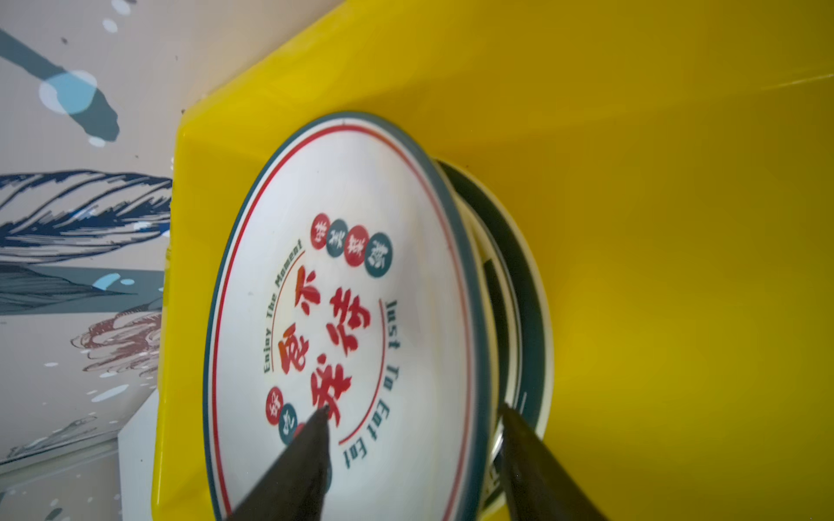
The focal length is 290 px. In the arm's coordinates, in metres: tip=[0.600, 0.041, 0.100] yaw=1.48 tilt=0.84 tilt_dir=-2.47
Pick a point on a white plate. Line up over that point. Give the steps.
White plate: pixel (349, 219)
Where the gripper would land: (423, 420)
Offset right in the image ≈ -0.045 m
Offset up in the image ≈ 0.070 m
Image right, in the arm's axes = (cos(yaw), sin(yaw)) = (cos(1.48), sin(1.48)) = (0.091, 0.996)
Image up, in the arm's axes = (-sin(yaw), cos(yaw)) = (-0.996, 0.091)
Move = offset right × image right + offset up × image up = -0.045 × (0.091, 0.996) + 0.070 × (-0.996, 0.091) = (-0.074, -0.038) m
Goal = tip + move = (0.600, 0.041) + (-0.074, -0.038) = (0.526, 0.003) m
Length of the move = √((-0.074)² + (-0.038)²) = 0.083 m
Already lined up (within 0.02 m)? 0.083 ≥ 0.02, so no
